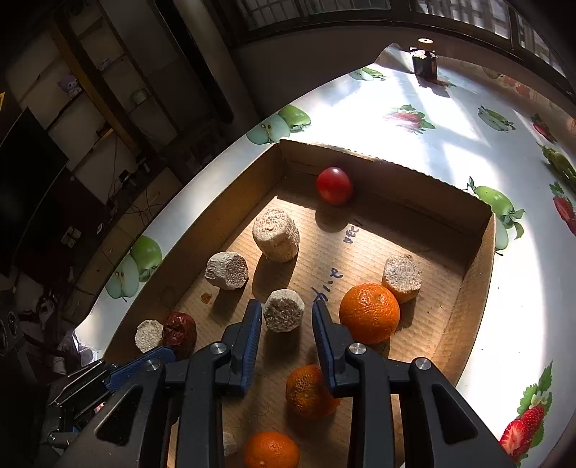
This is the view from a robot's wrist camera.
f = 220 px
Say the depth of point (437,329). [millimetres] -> It's roughly 110mm from the lens.
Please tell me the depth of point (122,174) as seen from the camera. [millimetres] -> I'd say 1298mm.
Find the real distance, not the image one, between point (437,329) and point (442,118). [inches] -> About 11.2in apart.
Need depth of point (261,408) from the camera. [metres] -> It's 0.117m away.
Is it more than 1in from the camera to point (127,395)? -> yes
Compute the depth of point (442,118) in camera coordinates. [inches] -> Somewhere near 8.3in.
